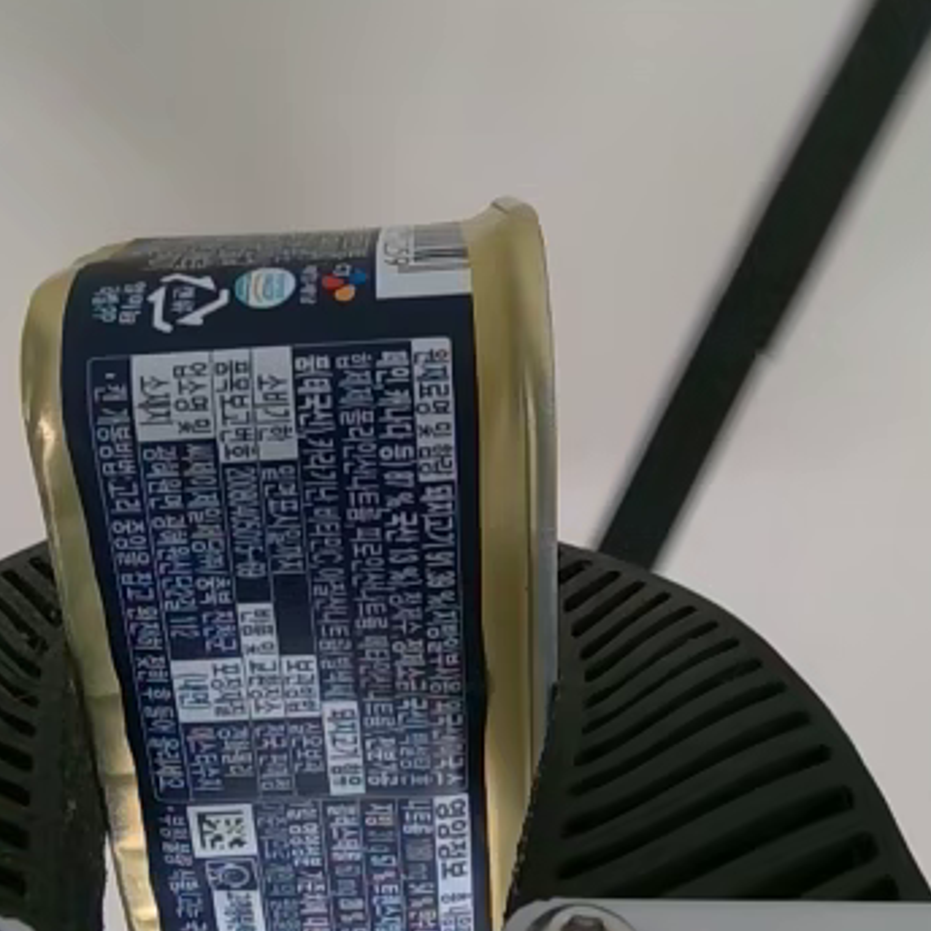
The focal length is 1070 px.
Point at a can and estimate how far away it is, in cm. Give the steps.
Location: (290, 428)
Edge pixels: (69, 640), (554, 591)
Size in the image = √((554 - 69)² + (640 - 591)²) = 487 px
True size ≈ 4.5 cm
Distance from the camera = focal length × true size / size in the image = 1070 × 4.5 / 487 = 9.9 cm
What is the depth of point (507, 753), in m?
0.102
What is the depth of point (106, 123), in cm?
22.6
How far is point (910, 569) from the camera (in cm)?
27.4
